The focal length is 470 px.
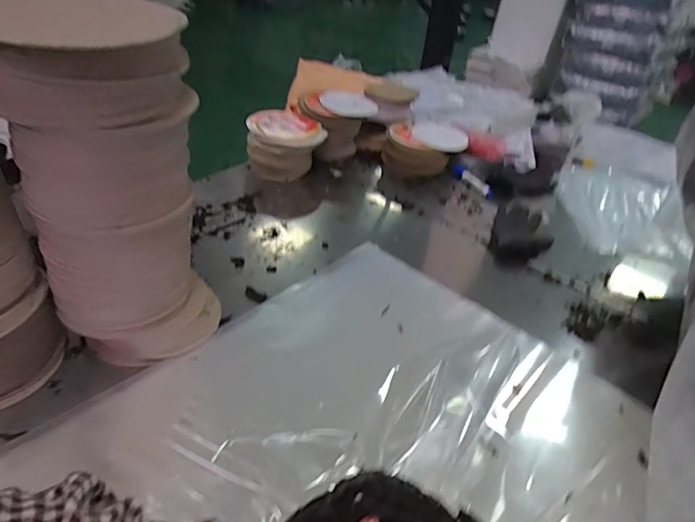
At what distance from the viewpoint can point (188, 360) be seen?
604 mm

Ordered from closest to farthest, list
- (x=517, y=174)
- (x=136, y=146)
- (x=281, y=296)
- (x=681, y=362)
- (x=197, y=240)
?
(x=136, y=146)
(x=681, y=362)
(x=281, y=296)
(x=197, y=240)
(x=517, y=174)

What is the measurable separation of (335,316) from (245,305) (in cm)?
13.6

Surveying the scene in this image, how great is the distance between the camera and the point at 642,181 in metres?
1.24

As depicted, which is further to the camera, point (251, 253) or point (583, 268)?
point (583, 268)

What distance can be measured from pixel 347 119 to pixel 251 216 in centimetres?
33.0

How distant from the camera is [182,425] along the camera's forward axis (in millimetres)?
519

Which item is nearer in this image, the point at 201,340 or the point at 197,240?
the point at 201,340

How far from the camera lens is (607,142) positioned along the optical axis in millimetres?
1430

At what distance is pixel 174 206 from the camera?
490mm

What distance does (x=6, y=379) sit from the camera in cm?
52.5

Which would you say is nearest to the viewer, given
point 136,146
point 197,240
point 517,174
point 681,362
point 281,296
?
point 136,146

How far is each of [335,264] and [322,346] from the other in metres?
0.17

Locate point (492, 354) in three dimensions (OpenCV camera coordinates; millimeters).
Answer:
(198, 127, 641)

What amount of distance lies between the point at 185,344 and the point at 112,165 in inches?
10.88

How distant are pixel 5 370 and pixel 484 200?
3.031 ft

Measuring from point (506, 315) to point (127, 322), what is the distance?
56.1cm

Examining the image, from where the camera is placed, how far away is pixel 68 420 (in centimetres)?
52.0

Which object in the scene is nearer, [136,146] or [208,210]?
[136,146]

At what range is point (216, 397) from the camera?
1.902 ft

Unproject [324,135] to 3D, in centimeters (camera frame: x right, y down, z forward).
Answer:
(-5.0, -27.3, 102.0)

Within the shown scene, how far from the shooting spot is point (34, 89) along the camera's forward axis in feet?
1.26

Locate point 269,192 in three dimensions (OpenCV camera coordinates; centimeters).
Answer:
(-15.9, -14.1, 96.1)
